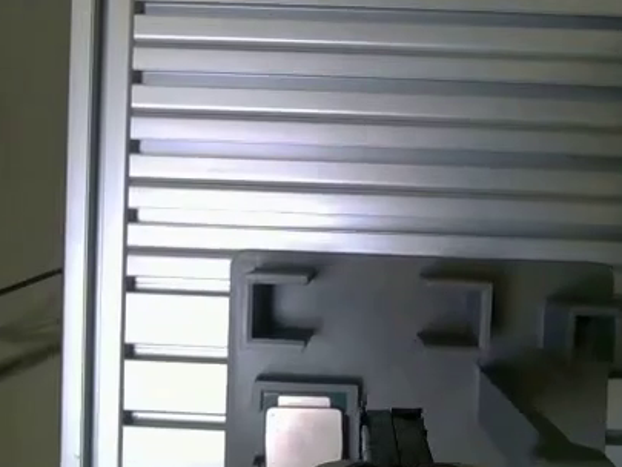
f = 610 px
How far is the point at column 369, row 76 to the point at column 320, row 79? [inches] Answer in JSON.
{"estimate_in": 1.1}
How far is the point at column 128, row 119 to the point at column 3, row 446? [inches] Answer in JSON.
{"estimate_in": 44.3}
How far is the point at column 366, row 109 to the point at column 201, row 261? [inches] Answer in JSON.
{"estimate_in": 5.1}
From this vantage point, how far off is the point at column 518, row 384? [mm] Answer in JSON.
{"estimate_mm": 337}
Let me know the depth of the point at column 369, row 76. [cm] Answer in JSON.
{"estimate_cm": 34.7}
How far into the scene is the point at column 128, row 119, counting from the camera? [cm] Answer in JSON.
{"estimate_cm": 35.9}
